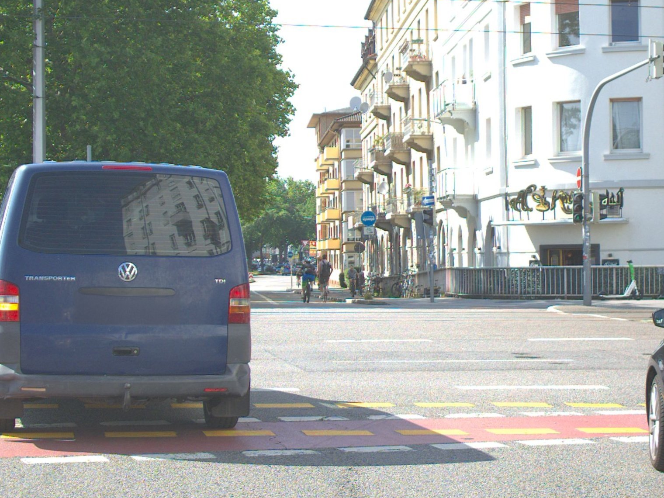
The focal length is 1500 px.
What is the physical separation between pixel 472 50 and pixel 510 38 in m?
9.55

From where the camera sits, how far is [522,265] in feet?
149

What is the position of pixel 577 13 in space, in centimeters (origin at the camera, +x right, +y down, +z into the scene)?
(845, -805, 5151)

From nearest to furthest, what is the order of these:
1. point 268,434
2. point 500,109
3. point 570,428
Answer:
point 268,434, point 570,428, point 500,109

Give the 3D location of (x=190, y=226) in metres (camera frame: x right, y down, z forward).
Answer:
(-0.95, -0.15, 10.05)

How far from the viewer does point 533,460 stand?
9.87 m

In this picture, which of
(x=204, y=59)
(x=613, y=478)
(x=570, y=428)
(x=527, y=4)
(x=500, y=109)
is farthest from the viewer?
(x=500, y=109)

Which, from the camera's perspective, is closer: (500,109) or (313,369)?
(313,369)

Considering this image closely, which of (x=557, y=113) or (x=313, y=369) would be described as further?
(x=557, y=113)

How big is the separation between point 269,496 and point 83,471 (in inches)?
56.0

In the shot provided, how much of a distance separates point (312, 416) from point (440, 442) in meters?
1.60

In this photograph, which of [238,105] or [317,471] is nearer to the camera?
[317,471]

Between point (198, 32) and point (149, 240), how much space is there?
3859 centimetres

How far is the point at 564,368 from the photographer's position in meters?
16.8

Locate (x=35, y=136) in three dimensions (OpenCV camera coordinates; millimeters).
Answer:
(-8952, -3369, 45216)

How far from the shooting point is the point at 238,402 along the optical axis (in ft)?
32.7

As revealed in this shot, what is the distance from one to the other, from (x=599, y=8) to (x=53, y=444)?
40.1 meters

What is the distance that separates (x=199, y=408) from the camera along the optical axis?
10.1 m

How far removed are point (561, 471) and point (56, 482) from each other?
10.3 feet

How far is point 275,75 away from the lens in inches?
2252

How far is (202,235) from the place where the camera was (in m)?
10.0

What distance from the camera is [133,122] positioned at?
44.0 metres

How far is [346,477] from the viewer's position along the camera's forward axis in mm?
8985
